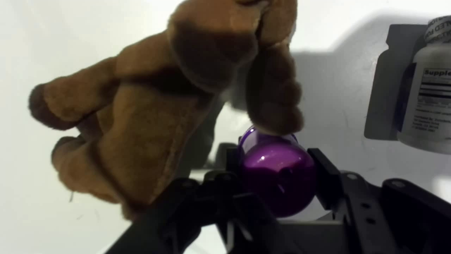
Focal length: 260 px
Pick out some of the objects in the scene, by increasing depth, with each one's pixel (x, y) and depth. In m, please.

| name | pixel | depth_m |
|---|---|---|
| brown plush toy | [135, 111] | 0.132 |
| white supplement bottle | [426, 125] | 0.163 |

